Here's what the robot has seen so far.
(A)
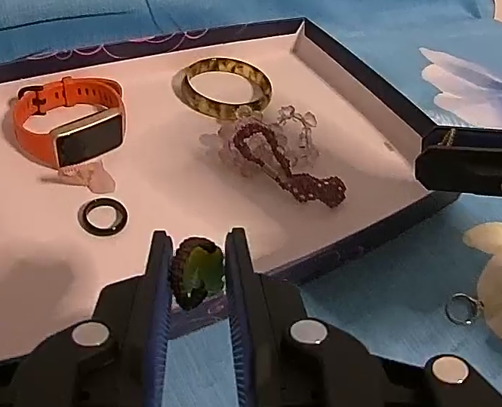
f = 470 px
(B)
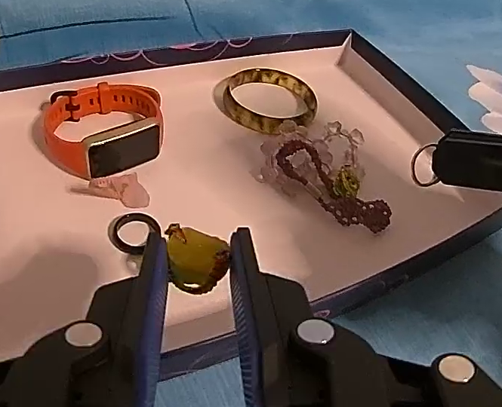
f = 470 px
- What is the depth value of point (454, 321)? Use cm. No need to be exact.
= 21
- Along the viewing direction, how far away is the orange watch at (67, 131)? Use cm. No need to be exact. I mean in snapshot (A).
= 22
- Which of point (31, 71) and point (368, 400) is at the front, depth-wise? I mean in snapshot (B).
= point (368, 400)
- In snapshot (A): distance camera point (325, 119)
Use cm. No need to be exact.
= 31
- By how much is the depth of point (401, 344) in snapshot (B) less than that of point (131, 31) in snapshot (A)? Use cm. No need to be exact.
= 15
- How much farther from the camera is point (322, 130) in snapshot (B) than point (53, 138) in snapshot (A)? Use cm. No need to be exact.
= 7
